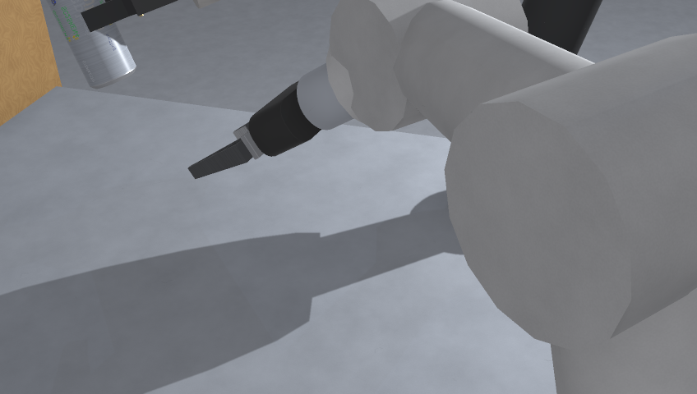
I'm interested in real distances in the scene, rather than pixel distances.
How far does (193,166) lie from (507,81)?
422 millimetres

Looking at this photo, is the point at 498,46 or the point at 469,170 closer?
the point at 469,170

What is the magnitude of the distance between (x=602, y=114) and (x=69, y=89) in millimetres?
1088

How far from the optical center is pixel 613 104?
0.29m

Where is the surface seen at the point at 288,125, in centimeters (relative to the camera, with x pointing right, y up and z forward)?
(-4.9, 5.9, 66.2)

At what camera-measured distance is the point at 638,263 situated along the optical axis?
277 mm

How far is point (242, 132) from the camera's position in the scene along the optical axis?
805 millimetres

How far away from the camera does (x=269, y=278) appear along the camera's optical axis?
0.84 metres

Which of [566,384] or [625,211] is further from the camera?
[566,384]

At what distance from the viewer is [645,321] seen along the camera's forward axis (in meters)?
0.32

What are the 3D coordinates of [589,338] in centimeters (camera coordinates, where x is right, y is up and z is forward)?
(9.1, -5.4, 30.6)

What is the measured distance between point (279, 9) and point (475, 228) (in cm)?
357.6

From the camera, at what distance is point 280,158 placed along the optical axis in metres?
1.04

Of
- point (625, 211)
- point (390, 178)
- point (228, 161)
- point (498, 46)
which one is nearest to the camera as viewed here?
point (625, 211)

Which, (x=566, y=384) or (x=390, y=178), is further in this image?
(x=390, y=178)

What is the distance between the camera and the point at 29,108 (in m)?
1.18

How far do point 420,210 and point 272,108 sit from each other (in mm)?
317

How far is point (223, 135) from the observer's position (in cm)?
109.9

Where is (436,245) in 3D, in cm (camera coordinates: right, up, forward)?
(9.6, -5.2, 88.1)

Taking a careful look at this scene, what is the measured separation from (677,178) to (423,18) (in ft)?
0.94

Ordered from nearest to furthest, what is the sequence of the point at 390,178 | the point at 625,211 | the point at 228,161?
the point at 625,211, the point at 228,161, the point at 390,178

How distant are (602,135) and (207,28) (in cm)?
349.4

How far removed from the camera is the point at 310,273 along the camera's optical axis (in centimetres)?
84.7
